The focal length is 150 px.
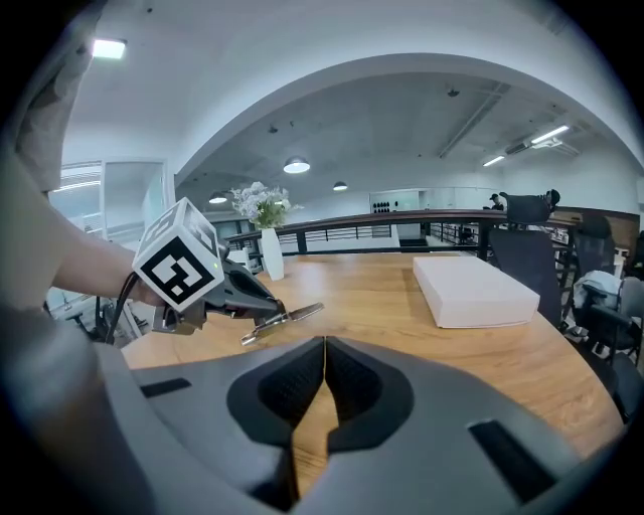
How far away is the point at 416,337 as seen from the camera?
0.762ft

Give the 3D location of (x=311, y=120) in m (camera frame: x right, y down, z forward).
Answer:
(-0.300, -3.036, 2.563)

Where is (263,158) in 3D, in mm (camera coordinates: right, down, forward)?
(-1807, -2991, 3739)

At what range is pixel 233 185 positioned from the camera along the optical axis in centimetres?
452.6

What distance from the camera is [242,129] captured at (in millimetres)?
1185

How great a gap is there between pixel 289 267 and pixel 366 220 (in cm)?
55.1

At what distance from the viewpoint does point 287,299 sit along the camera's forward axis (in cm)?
44.0

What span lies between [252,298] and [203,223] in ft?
0.368

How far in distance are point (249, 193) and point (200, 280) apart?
1.472 feet

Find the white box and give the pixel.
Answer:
(474, 290)

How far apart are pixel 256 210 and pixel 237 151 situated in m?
4.165

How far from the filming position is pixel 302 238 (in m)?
1.138

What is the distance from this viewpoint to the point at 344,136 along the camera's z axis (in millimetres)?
3366

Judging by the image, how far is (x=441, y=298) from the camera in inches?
9.21

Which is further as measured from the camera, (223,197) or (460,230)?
(223,197)

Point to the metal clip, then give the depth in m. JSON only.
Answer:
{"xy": [286, 317], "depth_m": 0.225}

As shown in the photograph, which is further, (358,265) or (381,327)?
(358,265)

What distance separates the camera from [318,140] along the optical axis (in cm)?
343.2

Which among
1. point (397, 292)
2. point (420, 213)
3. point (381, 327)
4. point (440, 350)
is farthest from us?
point (420, 213)
